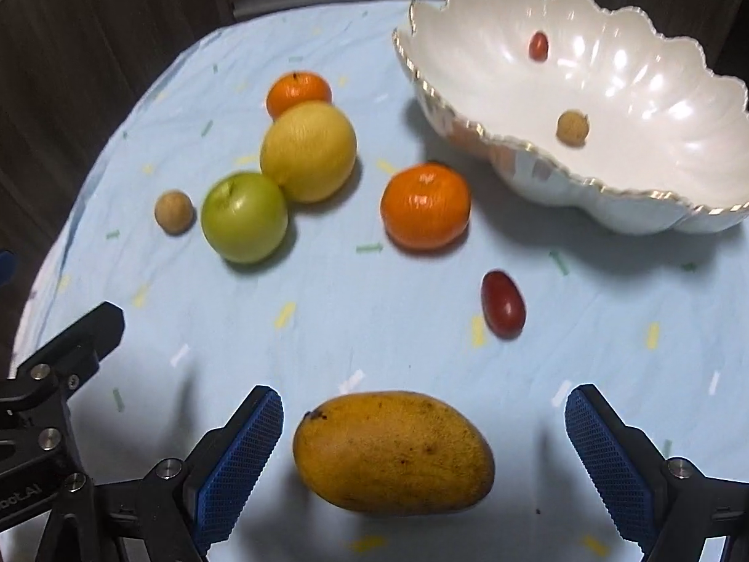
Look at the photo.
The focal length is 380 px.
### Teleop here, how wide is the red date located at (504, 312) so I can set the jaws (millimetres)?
approximately 19 millimetres

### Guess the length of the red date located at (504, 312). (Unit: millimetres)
approximately 34 millimetres

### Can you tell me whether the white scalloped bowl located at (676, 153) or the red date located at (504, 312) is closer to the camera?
the red date

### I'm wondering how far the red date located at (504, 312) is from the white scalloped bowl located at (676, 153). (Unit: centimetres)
approximately 21.1 centimetres

